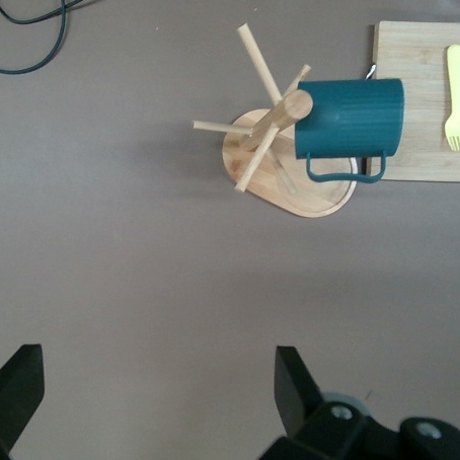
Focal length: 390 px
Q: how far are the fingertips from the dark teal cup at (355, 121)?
~31.5 centimeters

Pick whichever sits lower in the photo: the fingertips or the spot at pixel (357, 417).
the spot at pixel (357, 417)

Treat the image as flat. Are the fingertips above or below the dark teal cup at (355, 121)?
below

